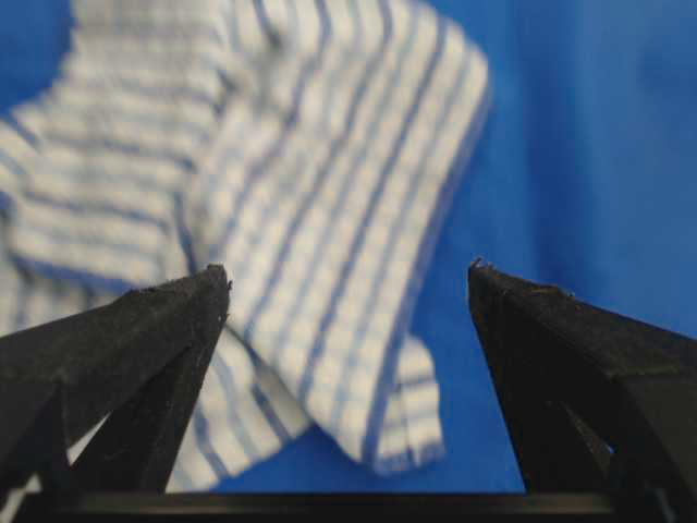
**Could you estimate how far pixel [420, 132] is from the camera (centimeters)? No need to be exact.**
30 centimeters

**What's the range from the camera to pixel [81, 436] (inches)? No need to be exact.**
4 inches

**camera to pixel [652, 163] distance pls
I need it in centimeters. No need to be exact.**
30 centimeters

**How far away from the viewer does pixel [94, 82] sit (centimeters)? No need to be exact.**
28 centimeters

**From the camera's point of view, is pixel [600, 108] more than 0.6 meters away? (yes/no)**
No

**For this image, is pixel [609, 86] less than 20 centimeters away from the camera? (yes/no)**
No

